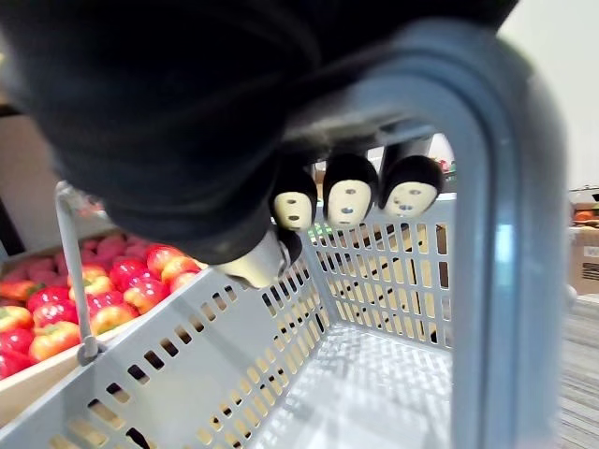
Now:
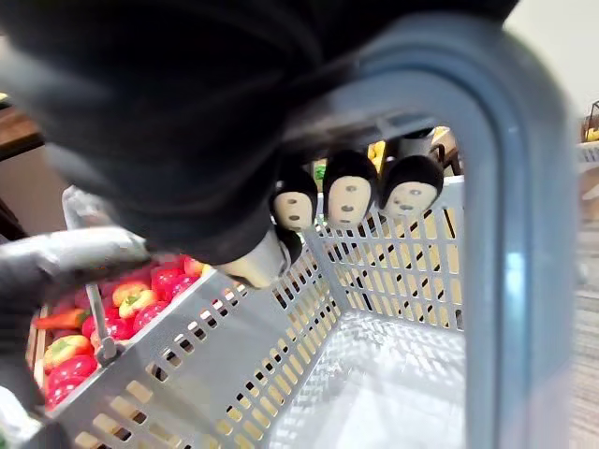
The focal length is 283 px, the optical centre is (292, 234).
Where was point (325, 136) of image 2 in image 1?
on the gripper
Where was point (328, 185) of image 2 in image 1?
on the gripper
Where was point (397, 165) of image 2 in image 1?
on the gripper
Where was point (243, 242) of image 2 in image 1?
on the gripper
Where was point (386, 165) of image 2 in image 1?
on the gripper
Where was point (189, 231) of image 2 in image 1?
on the gripper
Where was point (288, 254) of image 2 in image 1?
on the gripper
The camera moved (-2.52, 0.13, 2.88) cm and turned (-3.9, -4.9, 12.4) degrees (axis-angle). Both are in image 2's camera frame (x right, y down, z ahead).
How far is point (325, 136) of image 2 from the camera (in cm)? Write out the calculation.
Match in image 1: it moves with the camera, so can't triangulate
Estimated depth ~ 7.0 cm
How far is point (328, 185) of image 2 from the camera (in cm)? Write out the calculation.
Match in image 1: it moves with the camera, so can't triangulate
Estimated depth ~ 9.4 cm
